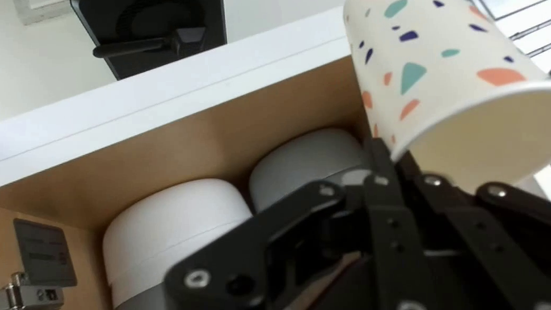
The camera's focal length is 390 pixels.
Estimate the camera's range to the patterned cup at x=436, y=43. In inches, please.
Approximately 6.2 inches.

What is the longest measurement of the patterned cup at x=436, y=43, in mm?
Approximately 127 millimeters.

